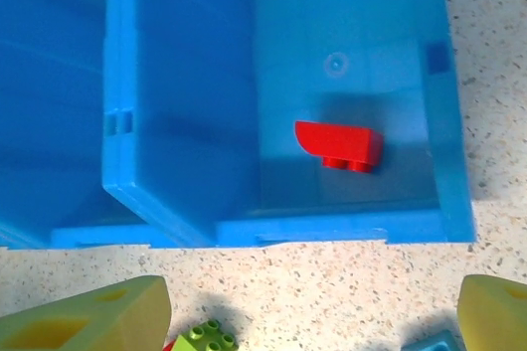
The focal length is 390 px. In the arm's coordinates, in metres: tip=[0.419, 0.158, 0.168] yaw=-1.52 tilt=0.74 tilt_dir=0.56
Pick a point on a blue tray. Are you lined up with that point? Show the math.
Blue tray: pixel (335, 228)
Where the gripper would land, going straight down: (417, 246)
Offset right in the picture ≈ -0.031 m
Offset up in the picture ≈ 0.013 m
Picture right, in the arm's axes = (cos(yaw), sin(yaw)) = (cos(-1.52), sin(-1.52)) = (0.051, -0.999)
Picture up, in the arm's axes = (-sin(yaw), cos(yaw)) = (0.999, 0.051)
Move = offset right × picture right + offset up × picture up = -0.031 × (0.051, -0.999) + 0.013 × (0.999, 0.051) = (0.011, 0.032) m
Goal = tip + move = (0.419, 0.158) + (0.011, 0.032) = (0.430, 0.190) m
Distance to move = √(0.011² + 0.032²) = 0.034 m
Lined up (within 0.02 m)? 0.034 ≥ 0.02, so no
